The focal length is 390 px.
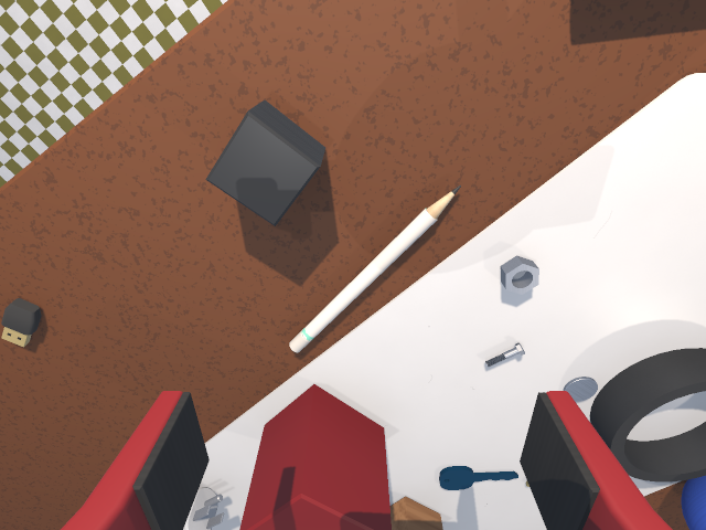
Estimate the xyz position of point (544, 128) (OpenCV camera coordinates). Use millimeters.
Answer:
(82, -58, 168)

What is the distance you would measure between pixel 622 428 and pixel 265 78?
264mm

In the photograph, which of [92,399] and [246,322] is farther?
[92,399]

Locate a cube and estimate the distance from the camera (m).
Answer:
(267, 162), 0.144 m

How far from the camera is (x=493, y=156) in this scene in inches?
6.84

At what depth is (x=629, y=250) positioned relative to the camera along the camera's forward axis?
0.639ft

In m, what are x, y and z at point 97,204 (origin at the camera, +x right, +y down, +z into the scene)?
(-0.122, -0.029, 0.186)

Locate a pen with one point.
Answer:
[372,272]

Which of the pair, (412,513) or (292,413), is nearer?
(292,413)

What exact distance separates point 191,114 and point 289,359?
0.142 meters

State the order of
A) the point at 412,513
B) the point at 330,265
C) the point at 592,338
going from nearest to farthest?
1. the point at 330,265
2. the point at 592,338
3. the point at 412,513

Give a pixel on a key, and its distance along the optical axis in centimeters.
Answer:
(469, 477), 28.4 centimeters

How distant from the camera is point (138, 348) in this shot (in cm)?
23.1

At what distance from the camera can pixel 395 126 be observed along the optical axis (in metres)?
0.168

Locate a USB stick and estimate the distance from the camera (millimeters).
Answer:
(20, 321), 212 millimeters

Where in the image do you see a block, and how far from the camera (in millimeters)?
(319, 469), 199 millimeters

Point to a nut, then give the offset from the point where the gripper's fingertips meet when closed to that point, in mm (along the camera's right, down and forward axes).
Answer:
[521, 282], offset (84, -30, 107)

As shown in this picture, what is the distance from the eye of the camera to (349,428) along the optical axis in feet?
0.772

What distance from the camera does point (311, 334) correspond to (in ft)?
0.705

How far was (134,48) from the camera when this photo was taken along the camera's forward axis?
0.790 m

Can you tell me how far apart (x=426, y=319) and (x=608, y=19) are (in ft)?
0.498

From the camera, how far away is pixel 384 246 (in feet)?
0.645

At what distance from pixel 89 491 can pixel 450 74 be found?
0.382m
